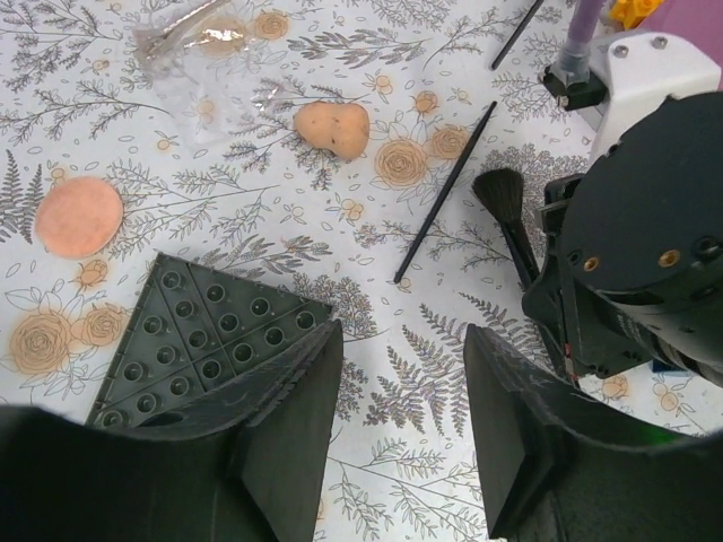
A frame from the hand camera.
Is the black brush located at (498, 185) currently positioned left of the claw?
a. No b. Yes

a

Imagine sliding the slim black stick located at (482, 123) to where the black brush located at (498, 185) is: how far left/right, up/down and forward/back does it go, by the camera's axes?
a. 0.008 meters to the right, 0.052 meters up, 0.020 meters back b. 0.008 meters to the right, 0.052 meters down, 0.020 meters back

b

